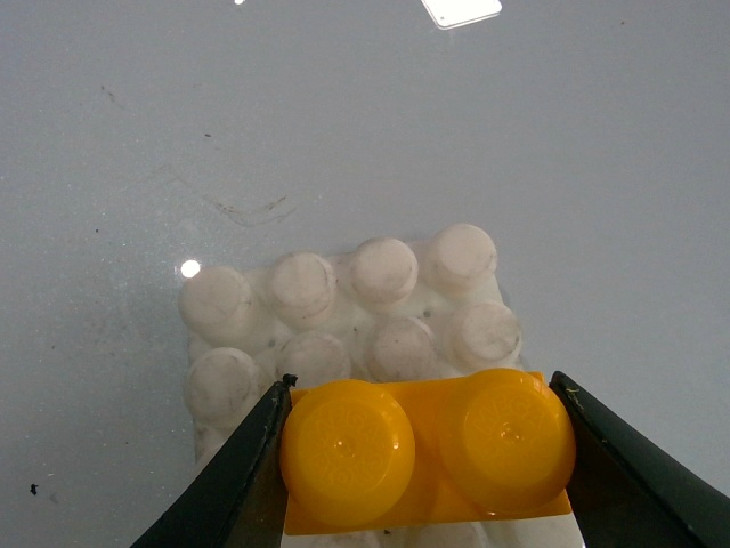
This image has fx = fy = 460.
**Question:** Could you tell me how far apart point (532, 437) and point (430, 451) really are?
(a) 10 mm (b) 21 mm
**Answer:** b

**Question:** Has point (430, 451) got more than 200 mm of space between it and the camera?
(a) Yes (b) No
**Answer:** b

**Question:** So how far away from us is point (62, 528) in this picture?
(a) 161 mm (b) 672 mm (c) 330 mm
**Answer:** a

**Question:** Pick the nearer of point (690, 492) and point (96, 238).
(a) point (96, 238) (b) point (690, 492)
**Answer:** b

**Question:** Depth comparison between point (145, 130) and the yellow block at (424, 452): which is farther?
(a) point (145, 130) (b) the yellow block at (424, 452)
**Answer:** a

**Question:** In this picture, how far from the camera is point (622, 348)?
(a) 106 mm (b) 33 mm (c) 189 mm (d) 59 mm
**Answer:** c

